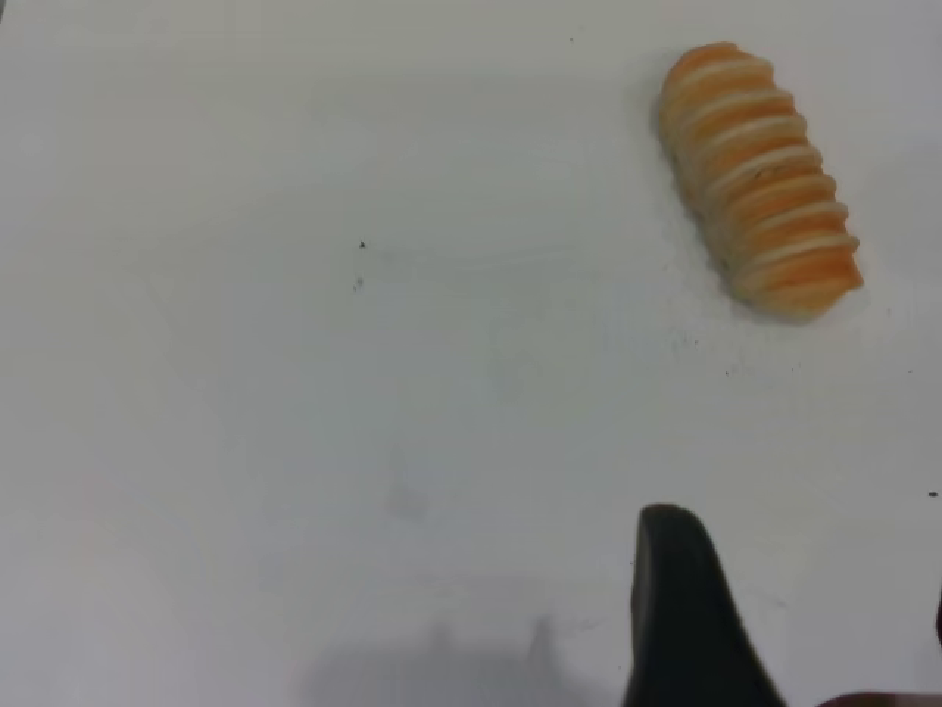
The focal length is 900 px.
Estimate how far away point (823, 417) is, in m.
0.433
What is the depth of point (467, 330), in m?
0.446
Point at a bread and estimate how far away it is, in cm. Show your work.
Pixel: (757, 187)
Edge pixels: (691, 50), (819, 312)
Size in pixels = √((819 − 691)² + (312 − 50)²) = 292 px
Physical size ≈ 14.6 cm
Depth = focal length × physical size / size in pixels = 900 × 14.6 / 292 = 45.0 cm
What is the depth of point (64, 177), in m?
0.473
